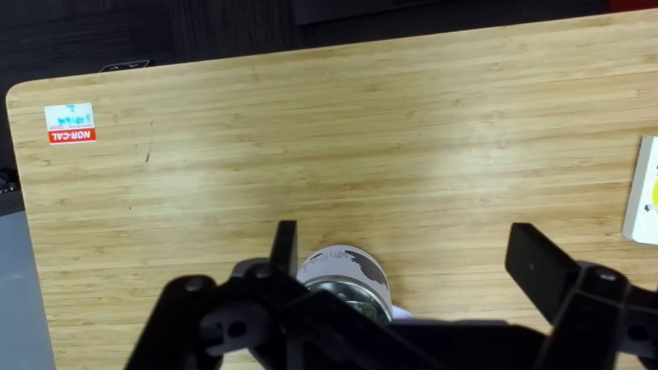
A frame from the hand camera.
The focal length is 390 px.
what is distance of the cup to the camera
307 millimetres
What is the direct line distance between the spot at pixel (x=444, y=277) and the spot at pixel (x=501, y=267)?
51 millimetres
